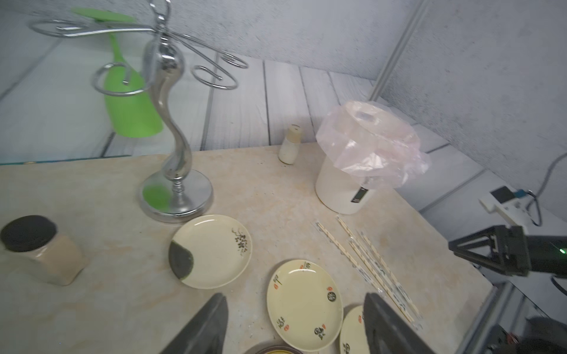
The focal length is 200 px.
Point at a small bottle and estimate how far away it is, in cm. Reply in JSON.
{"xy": [292, 142], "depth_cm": 61.5}
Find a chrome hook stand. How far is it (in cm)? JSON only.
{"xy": [176, 192], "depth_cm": 43.7}
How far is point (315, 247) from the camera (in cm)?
47.7
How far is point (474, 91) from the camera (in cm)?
59.4
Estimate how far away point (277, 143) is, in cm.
74.5
